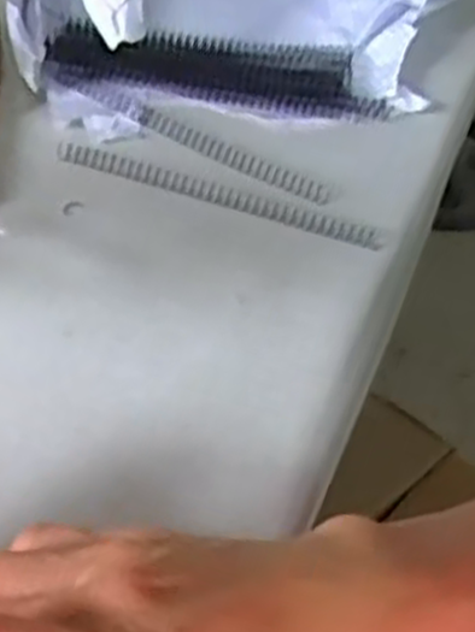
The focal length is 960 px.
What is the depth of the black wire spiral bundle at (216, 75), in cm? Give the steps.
Edge pixels: (45, 64), (384, 101)
Actual span ≈ 24.4 cm
Span in pixels = sqrt((384 - 45)^2 + (101 - 64)^2) = 341 px
Depth = focal length * actual span / span in pixels = 960 * 24.4 / 341 = 68.7 cm
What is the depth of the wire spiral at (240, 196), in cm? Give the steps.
Edge pixels: (57, 146), (383, 242)
Actual span ≈ 21.7 cm
Span in pixels = sqrt((383 - 57)^2 + (242 - 146)^2) = 340 px
Depth = focal length * actual span / span in pixels = 960 * 21.7 / 340 = 61.3 cm
